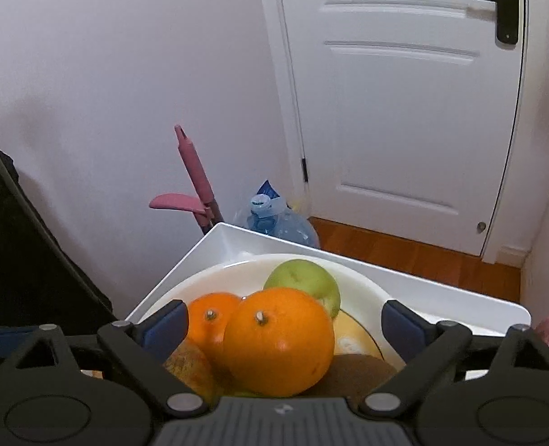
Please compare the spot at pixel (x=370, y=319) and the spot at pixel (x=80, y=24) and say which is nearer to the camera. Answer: spot at pixel (x=370, y=319)
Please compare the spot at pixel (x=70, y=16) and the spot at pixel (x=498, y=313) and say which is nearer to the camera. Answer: spot at pixel (x=498, y=313)
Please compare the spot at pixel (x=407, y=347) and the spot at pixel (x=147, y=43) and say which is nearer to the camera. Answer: spot at pixel (x=407, y=347)
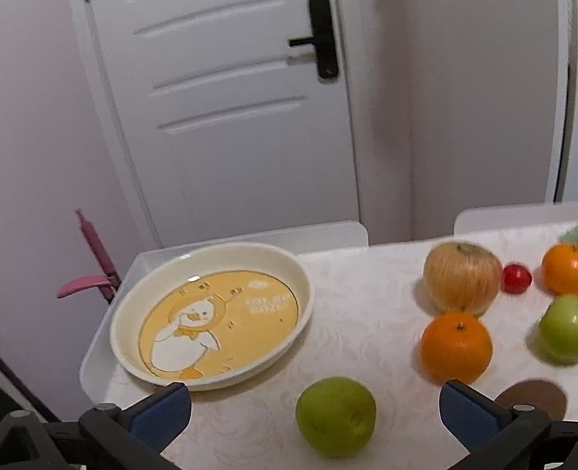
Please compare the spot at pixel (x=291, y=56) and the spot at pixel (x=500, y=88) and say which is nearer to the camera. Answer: spot at pixel (x=500, y=88)
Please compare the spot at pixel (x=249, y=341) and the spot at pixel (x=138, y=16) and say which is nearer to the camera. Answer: spot at pixel (x=249, y=341)
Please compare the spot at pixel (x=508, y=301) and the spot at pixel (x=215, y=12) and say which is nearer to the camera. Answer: spot at pixel (x=508, y=301)
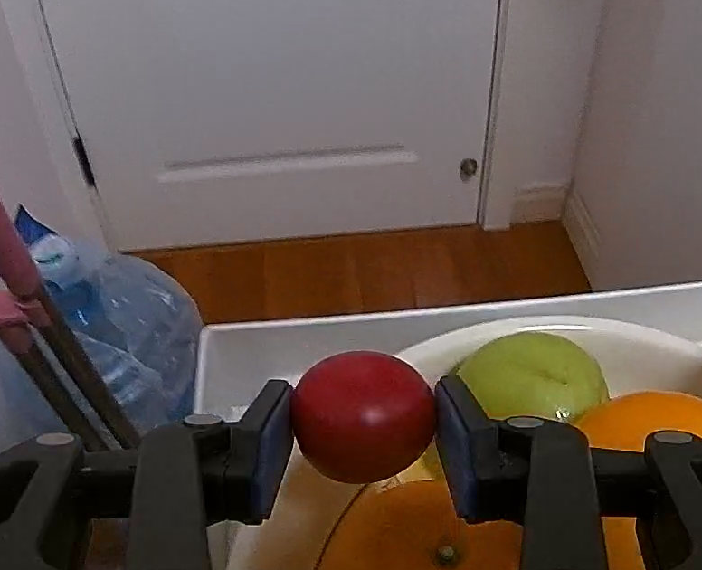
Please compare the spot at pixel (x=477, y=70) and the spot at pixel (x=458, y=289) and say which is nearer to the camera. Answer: spot at pixel (x=477, y=70)
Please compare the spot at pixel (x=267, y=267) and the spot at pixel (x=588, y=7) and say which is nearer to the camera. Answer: spot at pixel (x=588, y=7)
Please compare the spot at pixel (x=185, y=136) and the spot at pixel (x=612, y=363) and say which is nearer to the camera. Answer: spot at pixel (x=612, y=363)
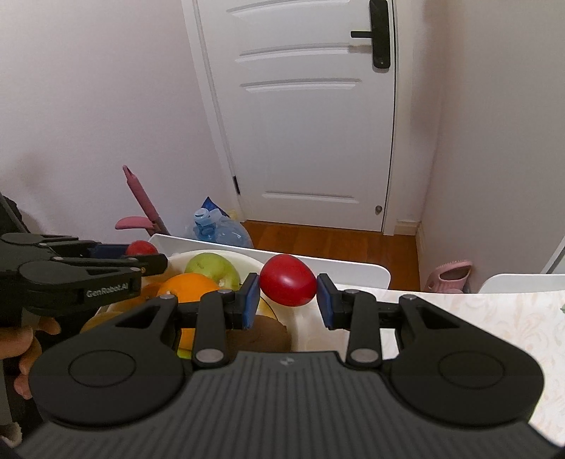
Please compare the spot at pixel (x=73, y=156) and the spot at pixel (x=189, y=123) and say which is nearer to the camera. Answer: spot at pixel (x=73, y=156)
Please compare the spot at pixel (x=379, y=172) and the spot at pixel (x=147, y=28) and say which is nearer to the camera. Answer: spot at pixel (x=147, y=28)
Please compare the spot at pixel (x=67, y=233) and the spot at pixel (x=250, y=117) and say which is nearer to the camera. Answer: spot at pixel (x=67, y=233)
